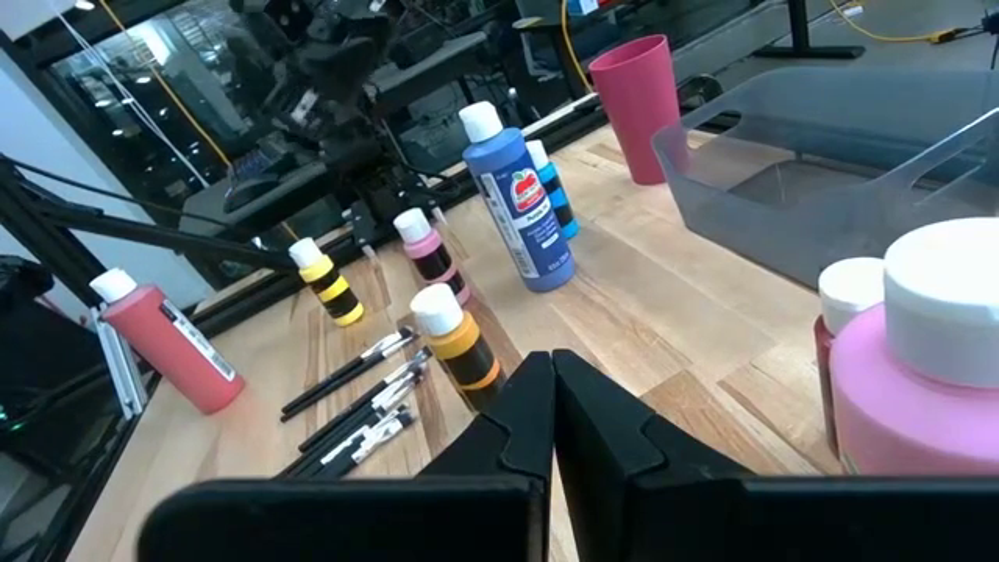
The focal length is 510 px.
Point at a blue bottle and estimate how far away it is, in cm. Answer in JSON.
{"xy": [497, 158], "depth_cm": 38.5}
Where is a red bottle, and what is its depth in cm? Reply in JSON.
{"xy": [144, 317], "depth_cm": 45.8}
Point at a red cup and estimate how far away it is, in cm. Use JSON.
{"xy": [632, 69], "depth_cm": 46.0}
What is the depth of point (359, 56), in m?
0.46
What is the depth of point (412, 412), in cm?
38.9
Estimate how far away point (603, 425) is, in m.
0.07
